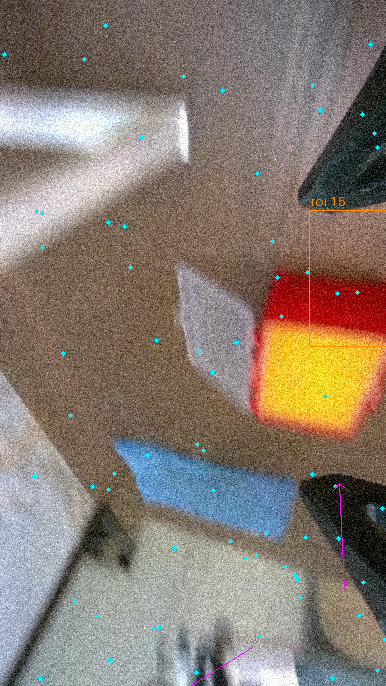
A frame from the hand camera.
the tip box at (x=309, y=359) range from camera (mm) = 248
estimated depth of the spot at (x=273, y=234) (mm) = 251
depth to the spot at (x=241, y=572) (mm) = 1584
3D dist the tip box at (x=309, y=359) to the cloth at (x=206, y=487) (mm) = 478
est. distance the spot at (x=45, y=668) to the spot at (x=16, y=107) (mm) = 1883
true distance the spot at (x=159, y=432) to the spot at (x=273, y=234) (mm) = 383
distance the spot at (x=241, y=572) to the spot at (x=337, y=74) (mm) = 1835
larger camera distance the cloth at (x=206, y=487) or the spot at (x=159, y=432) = cloth at (x=206, y=487)
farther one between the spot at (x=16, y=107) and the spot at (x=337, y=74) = spot at (x=16, y=107)
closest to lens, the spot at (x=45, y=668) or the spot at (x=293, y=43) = spot at (x=293, y=43)
